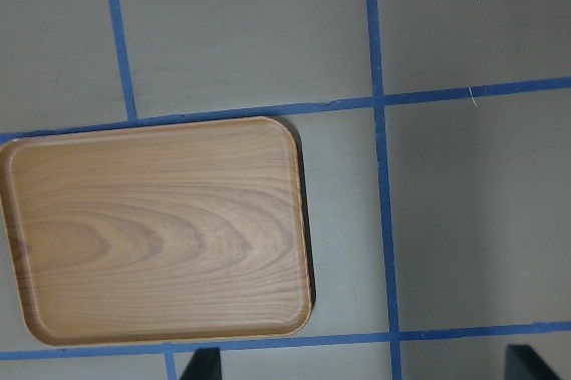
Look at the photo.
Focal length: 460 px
The tray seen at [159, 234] is located 36.7 centimetres from the end effector's fingertips.
